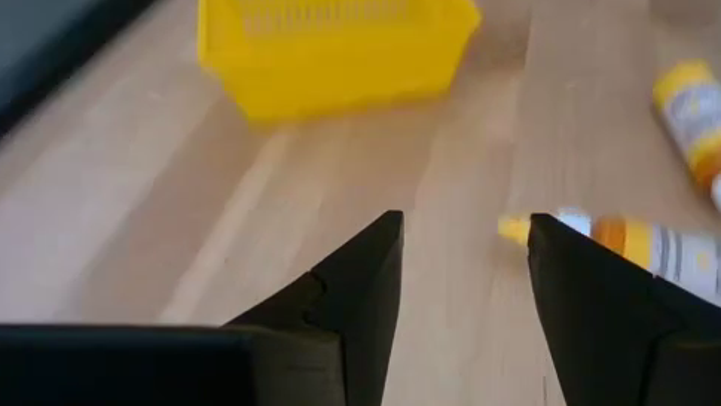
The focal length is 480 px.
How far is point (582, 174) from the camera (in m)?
0.270
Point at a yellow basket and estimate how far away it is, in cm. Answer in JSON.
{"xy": [335, 18], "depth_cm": 34.7}
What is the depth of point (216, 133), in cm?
28.5
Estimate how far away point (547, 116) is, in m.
0.300
